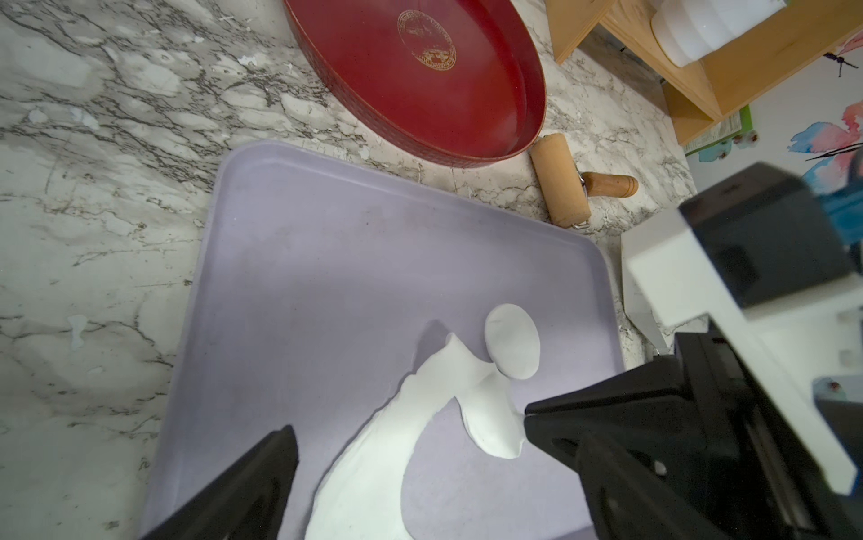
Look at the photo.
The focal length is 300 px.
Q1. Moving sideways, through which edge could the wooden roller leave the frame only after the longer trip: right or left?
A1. Left

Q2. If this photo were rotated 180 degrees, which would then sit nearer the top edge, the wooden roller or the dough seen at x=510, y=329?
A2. The dough

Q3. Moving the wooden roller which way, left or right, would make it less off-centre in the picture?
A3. Left

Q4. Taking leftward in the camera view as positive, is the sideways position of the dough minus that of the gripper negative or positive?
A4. Negative

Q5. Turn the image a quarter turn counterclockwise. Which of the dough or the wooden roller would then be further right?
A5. The dough

